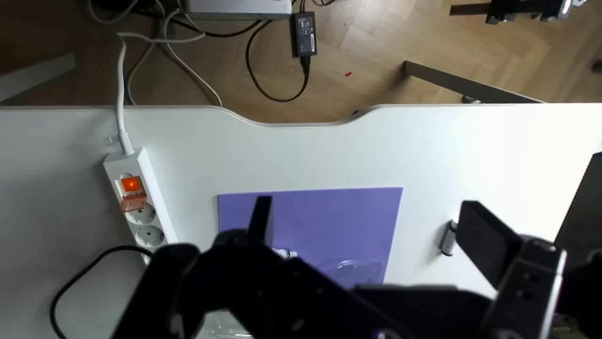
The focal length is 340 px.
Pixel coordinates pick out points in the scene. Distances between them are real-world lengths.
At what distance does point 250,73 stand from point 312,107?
0.258 meters

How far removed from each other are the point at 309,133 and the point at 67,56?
0.894 meters

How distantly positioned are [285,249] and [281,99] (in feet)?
2.416

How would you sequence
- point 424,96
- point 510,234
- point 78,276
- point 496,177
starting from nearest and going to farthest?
1. point 510,234
2. point 78,276
3. point 496,177
4. point 424,96

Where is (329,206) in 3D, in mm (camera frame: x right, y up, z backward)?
(47, -62, -609)

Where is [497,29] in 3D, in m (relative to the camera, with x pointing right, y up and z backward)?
(0.748, 0.545, -1.328)

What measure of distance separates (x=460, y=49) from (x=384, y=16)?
353 mm

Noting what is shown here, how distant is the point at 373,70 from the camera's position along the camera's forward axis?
1281mm

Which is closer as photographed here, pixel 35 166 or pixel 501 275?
pixel 501 275

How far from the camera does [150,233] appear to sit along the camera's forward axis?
52.6 cm

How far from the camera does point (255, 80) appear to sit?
1198 mm

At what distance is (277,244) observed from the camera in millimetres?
622

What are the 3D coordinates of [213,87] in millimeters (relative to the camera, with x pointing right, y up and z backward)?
(-304, 285, -1174)

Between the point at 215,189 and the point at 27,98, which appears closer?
the point at 215,189

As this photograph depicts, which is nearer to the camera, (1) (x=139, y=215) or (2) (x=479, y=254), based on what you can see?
(2) (x=479, y=254)

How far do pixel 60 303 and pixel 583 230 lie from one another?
3.534ft

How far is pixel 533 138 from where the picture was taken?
25.28 inches

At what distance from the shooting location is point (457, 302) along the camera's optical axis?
91 millimetres

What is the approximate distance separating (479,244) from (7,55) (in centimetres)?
132.9

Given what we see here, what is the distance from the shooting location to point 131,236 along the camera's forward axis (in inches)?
21.76

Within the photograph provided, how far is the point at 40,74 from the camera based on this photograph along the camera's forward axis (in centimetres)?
86.5

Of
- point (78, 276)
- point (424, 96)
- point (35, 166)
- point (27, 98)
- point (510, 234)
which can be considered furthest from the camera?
point (424, 96)

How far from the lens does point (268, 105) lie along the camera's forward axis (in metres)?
1.244
